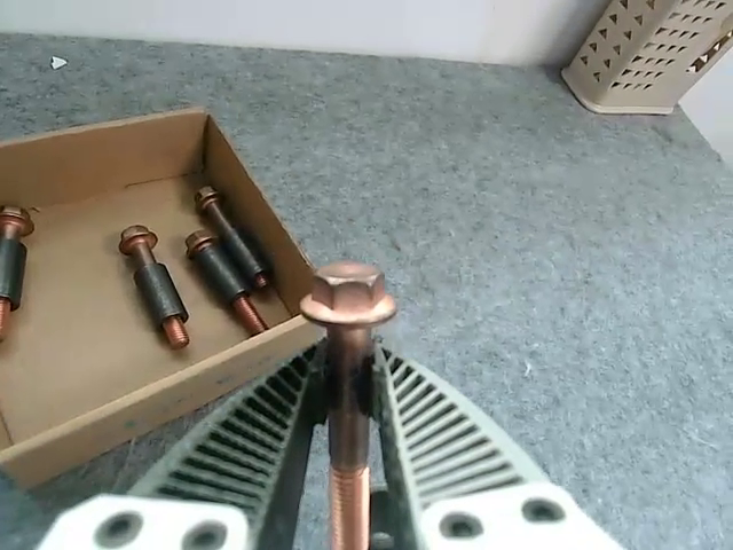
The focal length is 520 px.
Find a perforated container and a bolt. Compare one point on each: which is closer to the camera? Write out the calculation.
Perforated container: pixel (652, 53), depth: about 48.4 cm
Bolt: pixel (347, 300), depth: about 10.8 cm
Compare the depths: 10.8 < 48.4
Answer: bolt
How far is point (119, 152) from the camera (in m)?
0.293
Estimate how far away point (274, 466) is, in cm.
8.9
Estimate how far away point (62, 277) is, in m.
0.279
